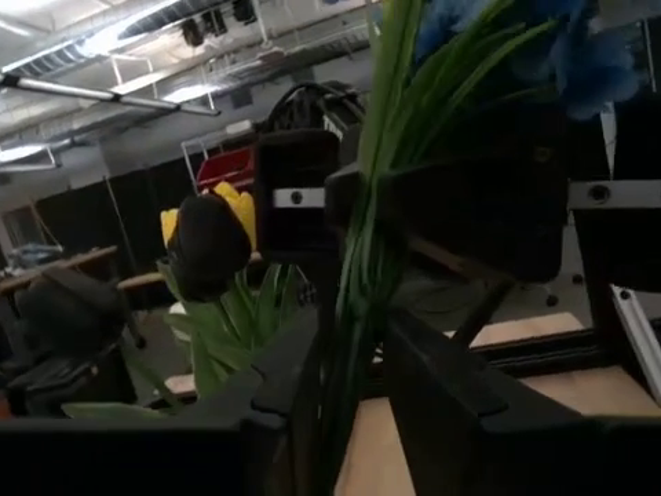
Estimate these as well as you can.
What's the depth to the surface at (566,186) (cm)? The surface at (566,186) sits about 15.2 cm away.
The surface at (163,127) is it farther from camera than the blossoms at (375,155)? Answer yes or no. Yes.
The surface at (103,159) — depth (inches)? The depth is 179.2 in.
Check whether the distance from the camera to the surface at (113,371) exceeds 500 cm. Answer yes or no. No.
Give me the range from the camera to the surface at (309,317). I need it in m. Maybe 0.097 m.
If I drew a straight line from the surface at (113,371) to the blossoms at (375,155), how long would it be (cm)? Somewhere around 261.6 cm.
